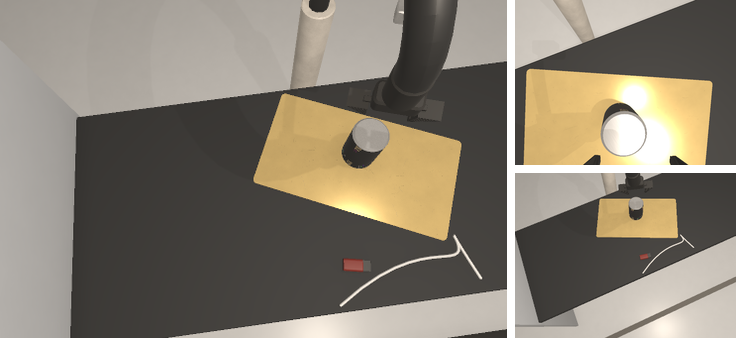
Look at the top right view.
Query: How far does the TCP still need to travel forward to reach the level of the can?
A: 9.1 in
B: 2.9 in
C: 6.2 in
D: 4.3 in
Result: B: 2.9 in
